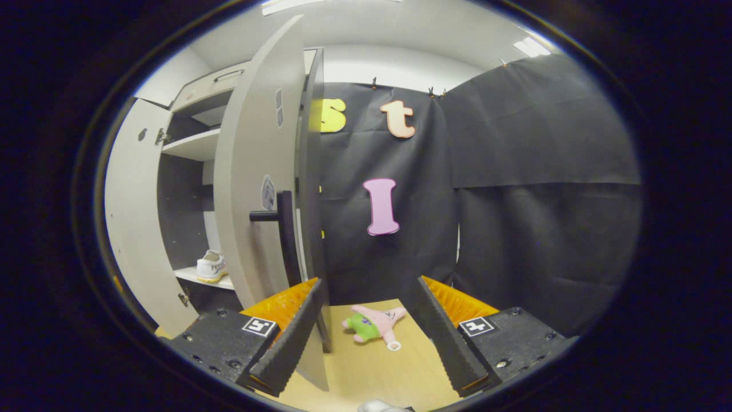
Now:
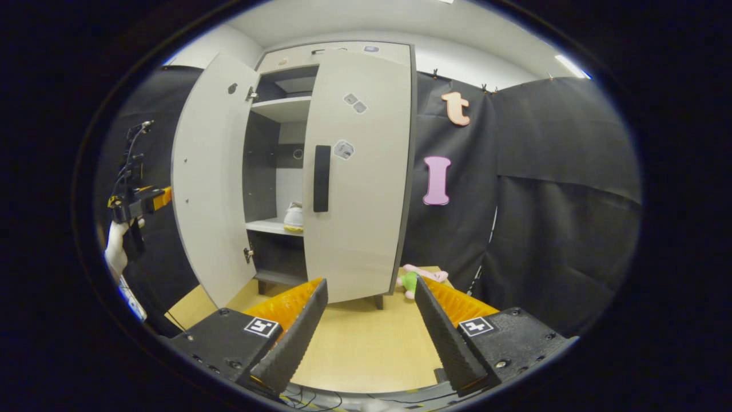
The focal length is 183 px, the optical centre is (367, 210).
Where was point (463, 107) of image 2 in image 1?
[406, 117]
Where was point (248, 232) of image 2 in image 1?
[178, 279]
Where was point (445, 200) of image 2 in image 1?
[394, 227]
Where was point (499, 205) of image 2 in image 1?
[461, 222]
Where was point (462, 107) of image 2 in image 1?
[406, 117]
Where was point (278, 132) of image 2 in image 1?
[201, 172]
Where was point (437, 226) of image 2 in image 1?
[391, 256]
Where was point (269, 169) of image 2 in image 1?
[196, 213]
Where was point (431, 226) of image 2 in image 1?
[384, 257]
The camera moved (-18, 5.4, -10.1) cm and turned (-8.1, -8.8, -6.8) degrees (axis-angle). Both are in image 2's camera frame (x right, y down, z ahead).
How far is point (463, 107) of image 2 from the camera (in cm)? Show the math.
In image 1: (406, 117)
Lens distortion: too large to triangulate
Depth ≈ 90.7 cm
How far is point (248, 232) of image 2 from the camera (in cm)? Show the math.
In image 1: (178, 279)
Lens distortion: too large to triangulate
Depth ≈ 51.2 cm
